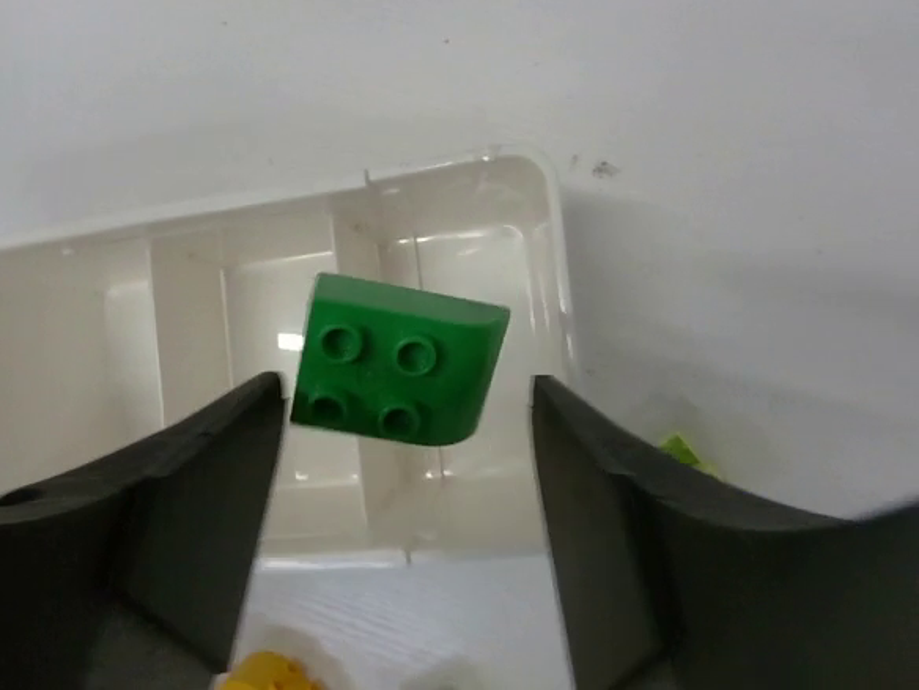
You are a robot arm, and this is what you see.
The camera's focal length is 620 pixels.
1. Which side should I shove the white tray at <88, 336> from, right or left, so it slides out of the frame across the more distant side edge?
left
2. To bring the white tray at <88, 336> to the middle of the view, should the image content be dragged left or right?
right
